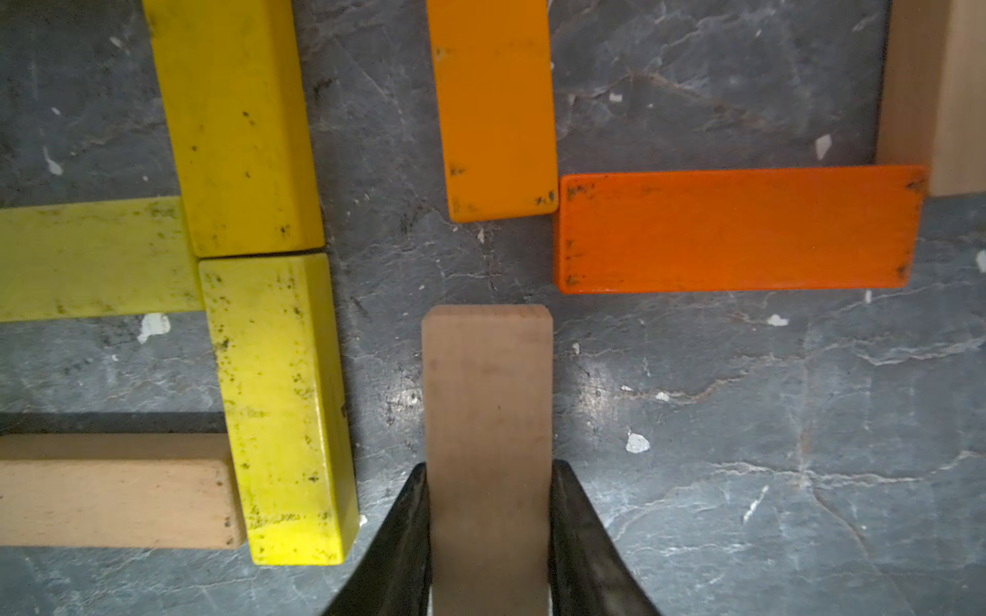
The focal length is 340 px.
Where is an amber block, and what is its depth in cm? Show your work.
Location: (495, 107)
Edge pixels: (438, 112), (553, 103)
Size in pixels = sqrt((553 - 438)^2 + (112 - 103)^2) = 115 px
Real size ≈ 2.8 cm
Distance = focal length * real size / size in pixels = 340 * 2.8 / 115 = 8.3 cm
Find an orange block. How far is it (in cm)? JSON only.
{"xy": [739, 229], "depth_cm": 8.7}
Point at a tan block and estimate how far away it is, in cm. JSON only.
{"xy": [487, 384], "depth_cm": 7.6}
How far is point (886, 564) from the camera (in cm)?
11.8
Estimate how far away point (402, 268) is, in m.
0.104
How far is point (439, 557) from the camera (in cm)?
8.4
